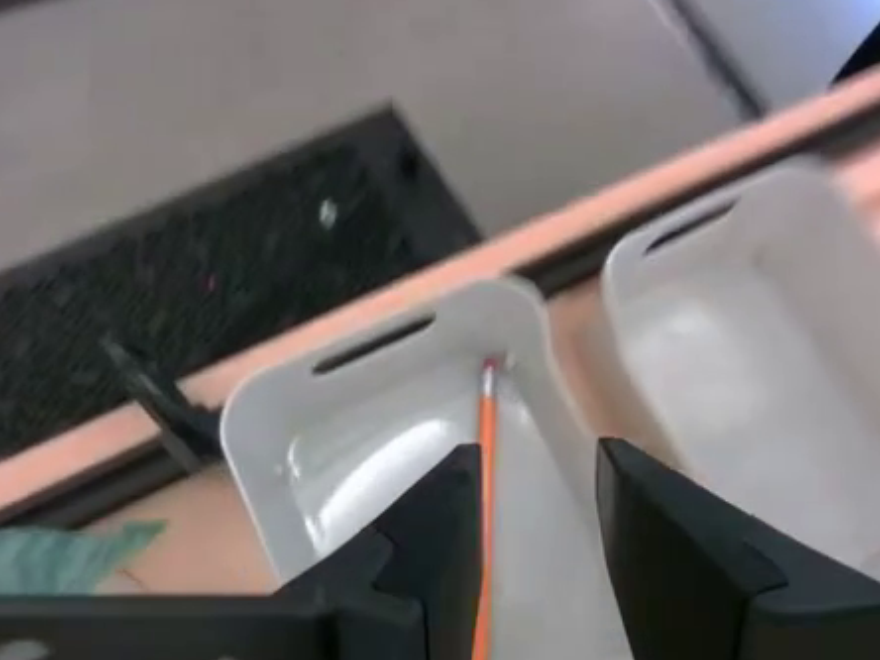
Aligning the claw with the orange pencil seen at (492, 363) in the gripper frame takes 0.1 inches left and 2.5 inches down.
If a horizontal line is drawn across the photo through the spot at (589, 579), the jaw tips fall above it.
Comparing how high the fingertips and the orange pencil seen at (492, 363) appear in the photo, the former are lower.
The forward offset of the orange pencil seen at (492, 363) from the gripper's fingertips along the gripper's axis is 8.6 inches.
